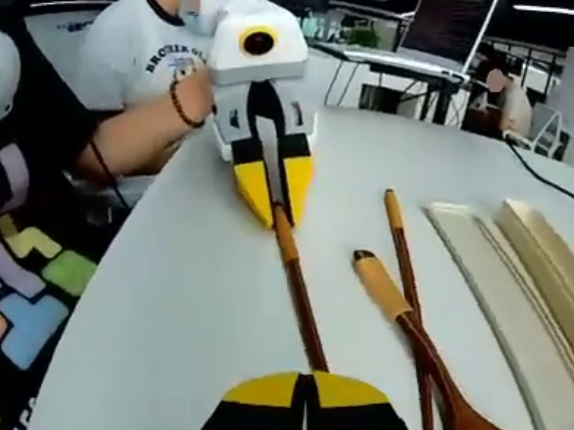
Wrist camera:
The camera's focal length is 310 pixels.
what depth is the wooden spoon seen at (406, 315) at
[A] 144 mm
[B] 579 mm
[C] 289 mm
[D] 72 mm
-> [A]
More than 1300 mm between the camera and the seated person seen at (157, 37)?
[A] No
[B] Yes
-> [A]
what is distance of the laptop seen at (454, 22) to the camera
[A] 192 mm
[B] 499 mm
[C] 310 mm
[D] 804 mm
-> [B]
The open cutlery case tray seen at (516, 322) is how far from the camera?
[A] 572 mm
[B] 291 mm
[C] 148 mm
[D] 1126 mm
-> [C]
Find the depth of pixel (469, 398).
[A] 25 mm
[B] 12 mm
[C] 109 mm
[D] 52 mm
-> [C]
